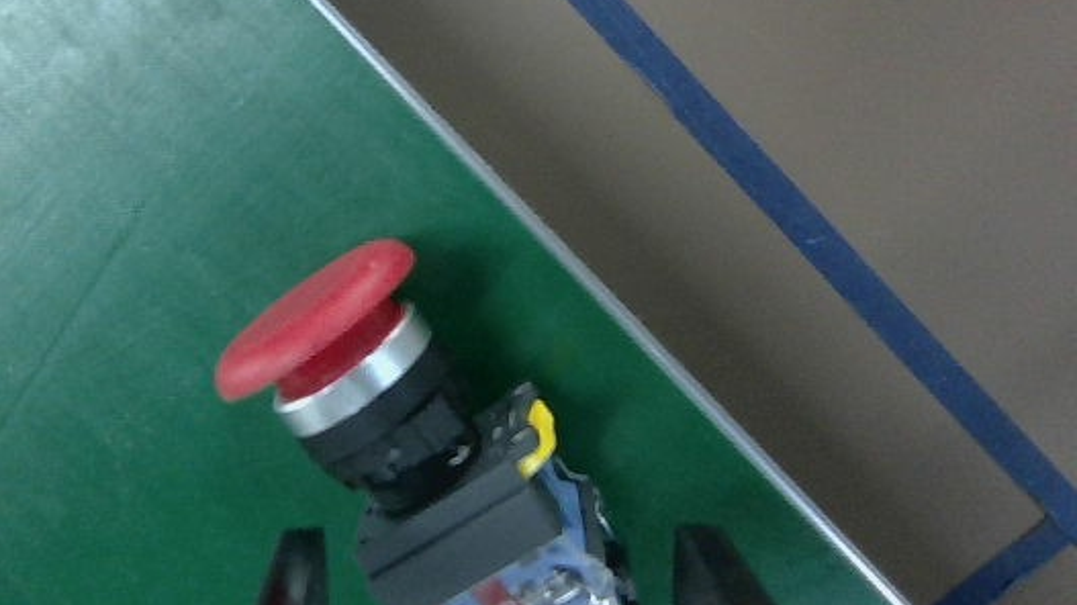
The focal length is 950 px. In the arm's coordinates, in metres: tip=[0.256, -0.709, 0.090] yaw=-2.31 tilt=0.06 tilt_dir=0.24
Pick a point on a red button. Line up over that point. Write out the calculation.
Red button: at (315, 334)
Where the gripper would land: (497, 575)
Gap right in the picture ≈ -0.029 m
Gap up in the picture ≈ 0.042 m
Picture right, in the arm's axes = (cos(yaw), sin(yaw)) = (cos(-2.31), sin(-2.31)) = (-0.674, -0.739)
Picture up, in the arm's axes = (-sin(yaw), cos(yaw)) = (0.739, -0.674)
Move = gap right × picture right + gap up × picture up = -0.029 × (-0.674, -0.739) + 0.042 × (0.739, -0.674) = (0.051, -0.007) m
New position = tip + move = (0.256, -0.709) + (0.051, -0.007) = (0.307, -0.716) m
Length of the move = √(0.051² + (-0.007)²) = 0.051 m
Lined up already (within 0.02 m)? 0.051 ≥ 0.02, so no
